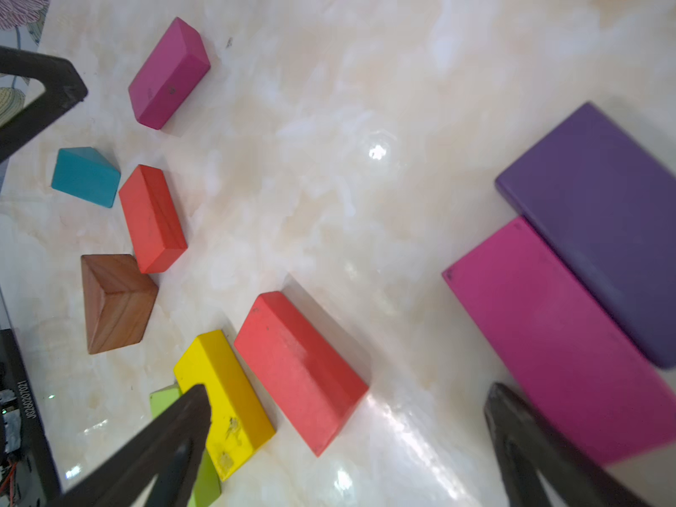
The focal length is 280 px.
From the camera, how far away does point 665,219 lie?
2.60 inches

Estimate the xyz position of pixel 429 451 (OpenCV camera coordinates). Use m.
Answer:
(0.035, 0.070, 0.108)

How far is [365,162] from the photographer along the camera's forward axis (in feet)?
0.400

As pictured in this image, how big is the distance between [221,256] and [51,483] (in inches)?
11.51

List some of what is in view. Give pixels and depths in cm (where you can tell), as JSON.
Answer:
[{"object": "red brick", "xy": [301, 368], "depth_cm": 11.8}, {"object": "green brick", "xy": [162, 399]}, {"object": "purple brick", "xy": [636, 232], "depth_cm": 6.9}, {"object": "yellow brick", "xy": [226, 394], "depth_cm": 14.2}, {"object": "teal triangle", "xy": [84, 176], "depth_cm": 21.8}, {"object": "magenta brick", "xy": [565, 338], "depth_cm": 7.4}]

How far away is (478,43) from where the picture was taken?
0.327ft

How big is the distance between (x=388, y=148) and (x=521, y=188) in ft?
0.176

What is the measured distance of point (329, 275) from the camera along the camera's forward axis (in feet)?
0.429

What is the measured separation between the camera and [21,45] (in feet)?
1.188

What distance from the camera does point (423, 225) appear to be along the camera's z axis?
0.109 meters

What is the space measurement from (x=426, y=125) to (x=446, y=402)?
0.098 m

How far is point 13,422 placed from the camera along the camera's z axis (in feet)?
0.966

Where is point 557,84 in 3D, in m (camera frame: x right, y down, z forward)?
(0.072, -0.051, 0.088)

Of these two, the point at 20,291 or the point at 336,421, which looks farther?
the point at 20,291

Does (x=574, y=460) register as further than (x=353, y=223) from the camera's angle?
No

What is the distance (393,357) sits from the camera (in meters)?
0.116

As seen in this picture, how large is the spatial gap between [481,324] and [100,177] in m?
0.272

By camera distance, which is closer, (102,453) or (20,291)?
(102,453)
